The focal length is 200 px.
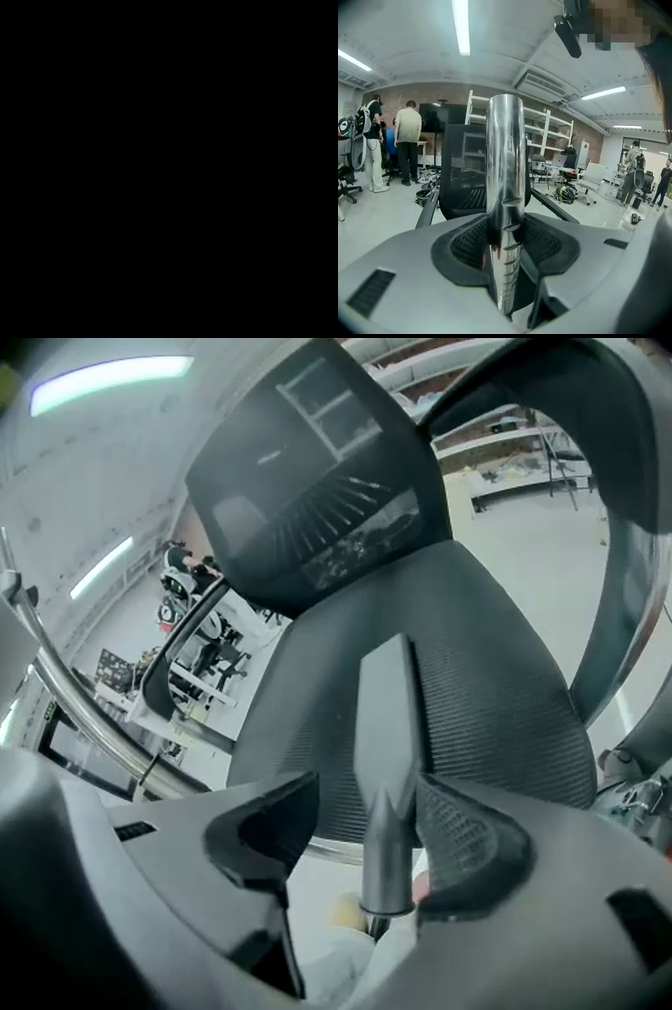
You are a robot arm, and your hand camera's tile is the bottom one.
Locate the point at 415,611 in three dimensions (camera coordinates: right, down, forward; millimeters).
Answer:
(106, -86, 249)

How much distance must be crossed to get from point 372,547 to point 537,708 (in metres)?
0.390

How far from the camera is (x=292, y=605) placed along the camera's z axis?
0.505 metres

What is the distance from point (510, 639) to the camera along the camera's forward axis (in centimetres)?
14.3

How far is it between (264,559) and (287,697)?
31.2cm

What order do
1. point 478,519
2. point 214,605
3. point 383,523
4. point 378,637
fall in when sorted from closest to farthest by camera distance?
point 378,637 → point 383,523 → point 214,605 → point 478,519

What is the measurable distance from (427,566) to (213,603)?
45.7cm

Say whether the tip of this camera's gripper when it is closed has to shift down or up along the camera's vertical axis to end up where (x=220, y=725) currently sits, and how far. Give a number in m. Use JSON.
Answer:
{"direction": "down", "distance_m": 0.487}

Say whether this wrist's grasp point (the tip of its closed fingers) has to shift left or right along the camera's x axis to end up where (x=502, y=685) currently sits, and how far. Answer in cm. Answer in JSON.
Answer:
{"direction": "right", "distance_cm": 12.9}

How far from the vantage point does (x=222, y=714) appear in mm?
2083

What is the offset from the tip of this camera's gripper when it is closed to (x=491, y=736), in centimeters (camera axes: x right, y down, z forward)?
(10.7, -0.9, 1.2)

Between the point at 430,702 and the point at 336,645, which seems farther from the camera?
the point at 336,645

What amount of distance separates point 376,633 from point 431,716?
0.500 feet

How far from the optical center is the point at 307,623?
0.462 m

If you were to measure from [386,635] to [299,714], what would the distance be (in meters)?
0.168

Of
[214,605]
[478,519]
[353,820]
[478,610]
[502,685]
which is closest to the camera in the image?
[502,685]

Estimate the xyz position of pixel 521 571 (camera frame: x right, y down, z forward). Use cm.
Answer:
(97.5, -57.3, 72.8)

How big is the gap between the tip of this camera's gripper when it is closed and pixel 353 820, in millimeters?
88

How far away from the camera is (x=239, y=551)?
1.328 feet

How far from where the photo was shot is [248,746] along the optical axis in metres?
0.331

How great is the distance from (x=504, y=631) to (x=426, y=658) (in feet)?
0.281

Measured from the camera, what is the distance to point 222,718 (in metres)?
2.016

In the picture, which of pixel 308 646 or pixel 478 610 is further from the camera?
pixel 308 646

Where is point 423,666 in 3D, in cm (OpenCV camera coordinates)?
(9.0, -0.8, 19.3)

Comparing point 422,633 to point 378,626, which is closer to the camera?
point 422,633

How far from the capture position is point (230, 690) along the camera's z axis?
2328mm

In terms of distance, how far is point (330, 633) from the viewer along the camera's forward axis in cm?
36.3
